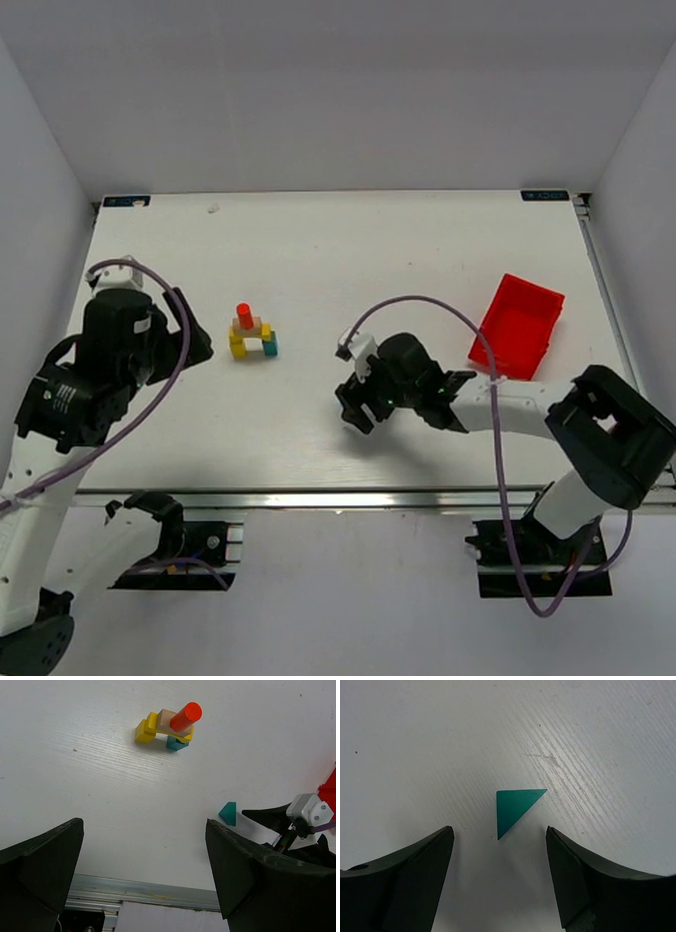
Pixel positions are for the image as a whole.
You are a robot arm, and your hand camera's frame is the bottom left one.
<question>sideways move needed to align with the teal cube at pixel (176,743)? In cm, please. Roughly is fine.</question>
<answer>right 5 centimetres</answer>
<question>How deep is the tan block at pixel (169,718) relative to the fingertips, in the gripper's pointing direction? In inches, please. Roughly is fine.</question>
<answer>8 inches</answer>
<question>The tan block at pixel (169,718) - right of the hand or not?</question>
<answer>yes</answer>
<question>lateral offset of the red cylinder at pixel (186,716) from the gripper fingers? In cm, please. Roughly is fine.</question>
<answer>right 5 centimetres</answer>
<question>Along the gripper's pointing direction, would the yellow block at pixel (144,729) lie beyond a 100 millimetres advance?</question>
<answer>yes</answer>
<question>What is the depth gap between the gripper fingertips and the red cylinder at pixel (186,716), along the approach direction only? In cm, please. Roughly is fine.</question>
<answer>17 centimetres</answer>
